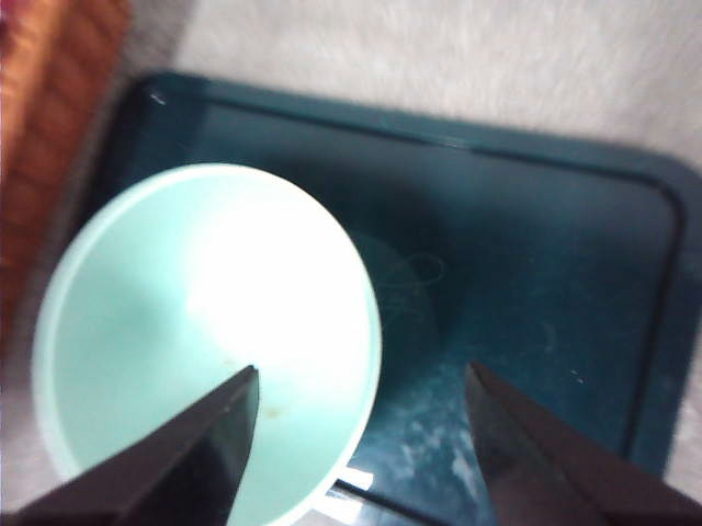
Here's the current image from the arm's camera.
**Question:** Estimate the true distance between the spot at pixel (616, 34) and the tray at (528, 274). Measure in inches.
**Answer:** 4.1 in

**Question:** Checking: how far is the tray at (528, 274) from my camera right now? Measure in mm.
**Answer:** 189 mm

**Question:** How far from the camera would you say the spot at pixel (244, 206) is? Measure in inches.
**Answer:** 7.3 in

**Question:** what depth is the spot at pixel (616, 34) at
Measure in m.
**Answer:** 0.197 m

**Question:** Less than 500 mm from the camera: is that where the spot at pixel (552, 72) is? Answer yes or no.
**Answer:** yes

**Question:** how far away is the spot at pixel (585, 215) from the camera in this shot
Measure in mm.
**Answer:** 187 mm

